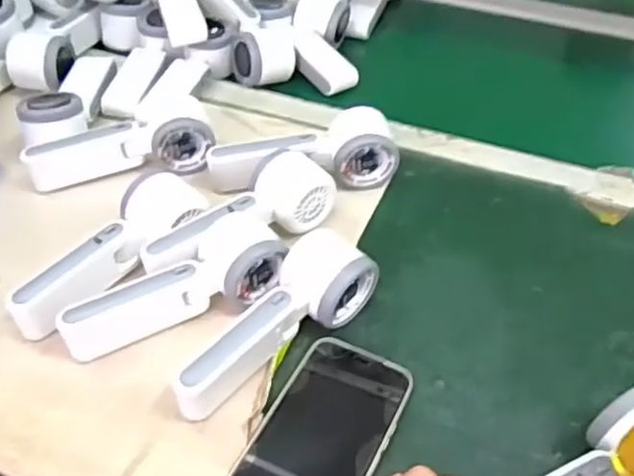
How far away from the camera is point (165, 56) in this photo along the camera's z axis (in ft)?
2.360

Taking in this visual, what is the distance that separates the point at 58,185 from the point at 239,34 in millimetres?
264

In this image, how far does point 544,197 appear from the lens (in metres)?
0.586

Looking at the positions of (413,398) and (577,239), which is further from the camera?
(577,239)

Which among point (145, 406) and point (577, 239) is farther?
point (577, 239)

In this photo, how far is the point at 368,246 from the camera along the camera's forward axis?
1.836 feet

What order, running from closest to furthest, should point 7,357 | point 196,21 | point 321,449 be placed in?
point 321,449
point 7,357
point 196,21

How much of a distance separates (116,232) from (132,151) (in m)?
0.132

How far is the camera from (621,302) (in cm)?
50.5

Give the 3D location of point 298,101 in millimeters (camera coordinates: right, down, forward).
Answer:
(-20, -149, 702)

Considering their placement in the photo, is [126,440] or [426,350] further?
[426,350]

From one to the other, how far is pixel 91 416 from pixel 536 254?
1.194 feet

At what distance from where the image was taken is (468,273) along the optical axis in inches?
20.82

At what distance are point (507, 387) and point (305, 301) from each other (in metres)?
0.152

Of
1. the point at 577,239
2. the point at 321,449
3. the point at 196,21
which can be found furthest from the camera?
the point at 196,21

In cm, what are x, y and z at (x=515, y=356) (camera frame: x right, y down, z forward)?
(14.2, 8.5, 46.4)

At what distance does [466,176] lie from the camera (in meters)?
0.612

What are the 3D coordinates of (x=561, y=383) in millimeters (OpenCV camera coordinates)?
(169, 101, 447)

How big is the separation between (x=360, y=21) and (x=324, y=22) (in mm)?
58

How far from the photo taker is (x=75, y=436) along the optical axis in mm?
424

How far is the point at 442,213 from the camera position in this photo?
0.583 m

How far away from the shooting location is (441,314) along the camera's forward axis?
1.637 ft

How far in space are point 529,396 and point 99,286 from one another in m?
0.324
